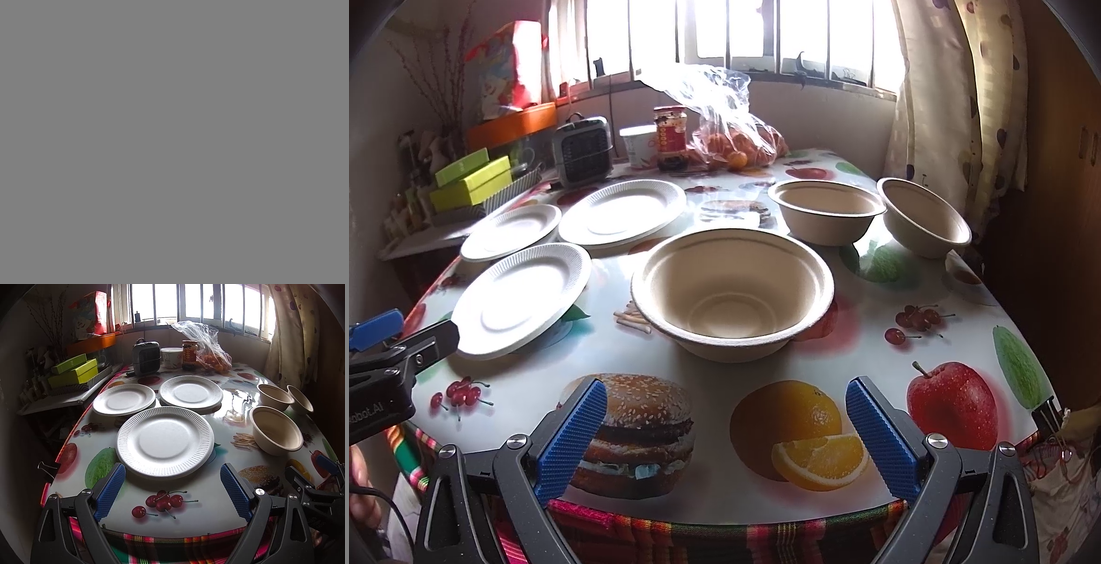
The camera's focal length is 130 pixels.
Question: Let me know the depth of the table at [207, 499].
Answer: It's roughly 15.6cm from the lens.

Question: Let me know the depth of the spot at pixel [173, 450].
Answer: It's roughly 22.1cm from the lens.

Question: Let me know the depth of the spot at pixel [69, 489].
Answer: It's roughly 15.8cm from the lens.

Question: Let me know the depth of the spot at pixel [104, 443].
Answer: It's roughly 23.6cm from the lens.

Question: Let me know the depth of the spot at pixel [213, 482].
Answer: It's roughly 17.4cm from the lens.

